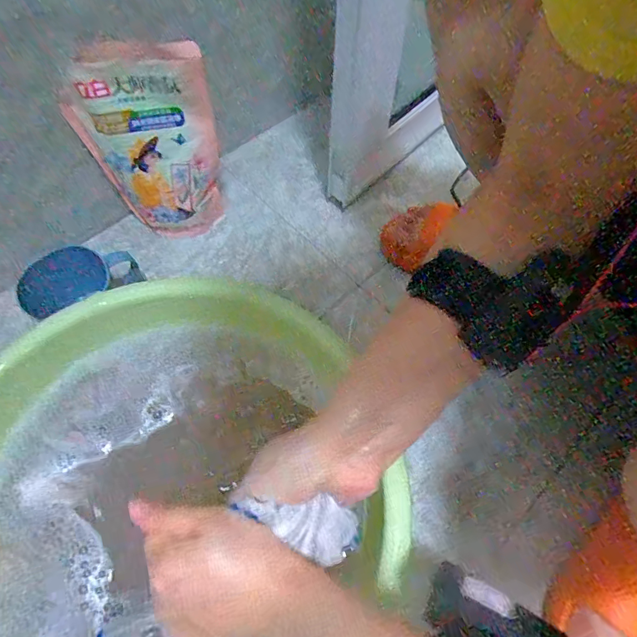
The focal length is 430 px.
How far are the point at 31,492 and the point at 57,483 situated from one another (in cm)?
2.0

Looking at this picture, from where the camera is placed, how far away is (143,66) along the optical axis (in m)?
0.401

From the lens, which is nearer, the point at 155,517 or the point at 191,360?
the point at 155,517

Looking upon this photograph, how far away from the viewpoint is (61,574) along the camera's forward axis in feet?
1.086

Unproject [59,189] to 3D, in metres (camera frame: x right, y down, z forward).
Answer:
(-0.289, -0.144, 0.485)

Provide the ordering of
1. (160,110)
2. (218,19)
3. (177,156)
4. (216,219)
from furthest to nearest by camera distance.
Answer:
1. (216,219)
2. (177,156)
3. (160,110)
4. (218,19)

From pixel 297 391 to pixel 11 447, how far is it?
24.6 cm

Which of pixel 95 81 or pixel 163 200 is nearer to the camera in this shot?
pixel 95 81

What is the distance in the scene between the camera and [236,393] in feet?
1.324

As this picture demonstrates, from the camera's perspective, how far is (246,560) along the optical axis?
248 mm

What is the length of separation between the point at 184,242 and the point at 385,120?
11.67 inches

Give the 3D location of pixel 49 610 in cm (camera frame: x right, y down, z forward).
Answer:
(-19.8, 21.5, 31.9)

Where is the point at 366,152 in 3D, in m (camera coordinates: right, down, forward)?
(0.061, -0.212, 0.554)

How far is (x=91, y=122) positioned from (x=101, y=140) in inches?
0.78

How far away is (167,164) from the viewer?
1.578ft

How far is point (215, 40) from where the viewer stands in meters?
0.428

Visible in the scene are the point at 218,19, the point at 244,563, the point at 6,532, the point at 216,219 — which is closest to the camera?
the point at 244,563

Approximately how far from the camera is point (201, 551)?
0.819ft

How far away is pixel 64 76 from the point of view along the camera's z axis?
0.395 m

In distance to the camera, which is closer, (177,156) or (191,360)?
(191,360)

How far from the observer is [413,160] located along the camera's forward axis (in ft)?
1.976

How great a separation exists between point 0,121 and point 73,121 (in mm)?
61

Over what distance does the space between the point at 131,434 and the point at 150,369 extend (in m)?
0.060
